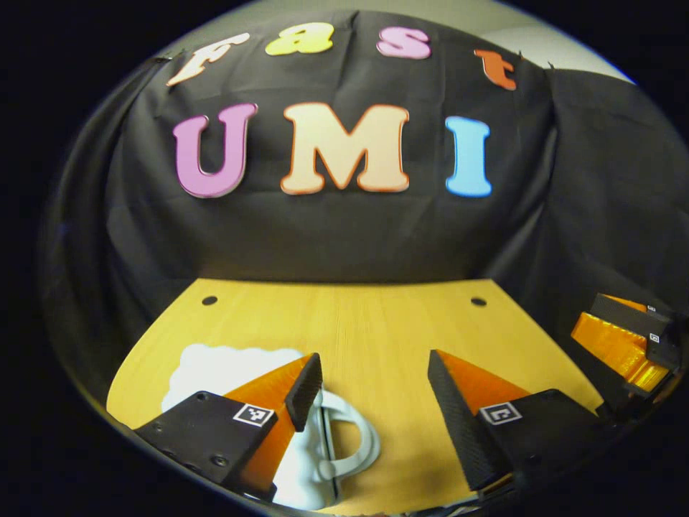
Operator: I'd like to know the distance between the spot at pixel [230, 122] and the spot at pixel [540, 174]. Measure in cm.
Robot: 94.5 cm.
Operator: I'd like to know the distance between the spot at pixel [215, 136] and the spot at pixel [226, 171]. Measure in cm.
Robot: 13.1 cm.
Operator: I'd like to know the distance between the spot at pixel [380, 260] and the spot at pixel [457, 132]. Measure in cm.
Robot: 48.7 cm.
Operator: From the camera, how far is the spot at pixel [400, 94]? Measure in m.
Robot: 0.429 m.
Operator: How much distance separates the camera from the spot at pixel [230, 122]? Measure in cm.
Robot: 45.7 cm.
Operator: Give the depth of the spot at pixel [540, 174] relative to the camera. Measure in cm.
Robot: 48.9 cm.
